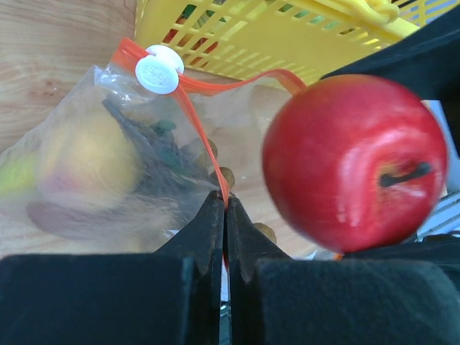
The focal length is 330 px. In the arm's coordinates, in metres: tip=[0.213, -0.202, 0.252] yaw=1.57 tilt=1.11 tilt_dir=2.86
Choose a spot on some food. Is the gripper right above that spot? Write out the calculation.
Food: pixel (354, 150)
Going straight down, the gripper lands at: (119, 208)
Offset right in the picture ≈ 0.023 m
Offset up in the picture ≈ 0.018 m
Picture right, in the arm's axes = (cos(yaw), sin(yaw)) = (cos(1.57), sin(1.57)) = (0.001, 1.000)
Picture up, in the arm's axes = (-sin(yaw), cos(yaw)) = (-1.000, 0.001)
Move = offset right * picture right + offset up * picture up = 0.023 * (0.001, 1.000) + 0.018 * (-1.000, 0.001) = (-0.018, 0.023) m
Target = tip + move = (0.213, -0.202) + (-0.018, 0.023) = (0.195, -0.179) m
Distance to move = sqrt((-0.018)^2 + 0.023^2) = 0.029 m
Lined up (within 0.02 m)? 0.029 >= 0.02, so no
